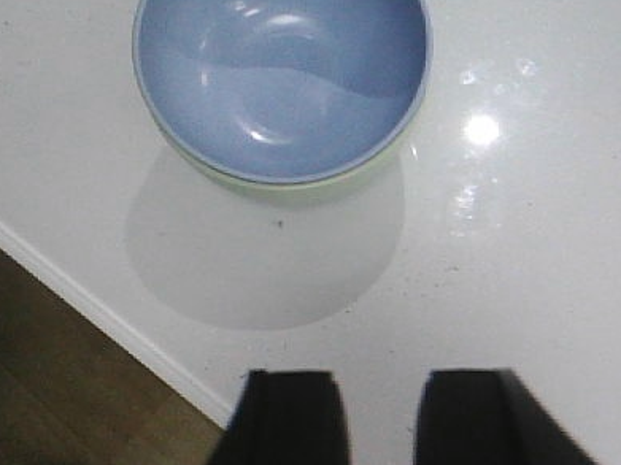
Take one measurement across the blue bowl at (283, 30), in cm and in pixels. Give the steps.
True span ≈ 13.5 cm
Edge pixels: (134, 46), (429, 46)
Span in the image = 429 - 134 = 295 px
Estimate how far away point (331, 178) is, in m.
0.346
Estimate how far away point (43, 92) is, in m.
0.436
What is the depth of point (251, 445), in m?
0.096
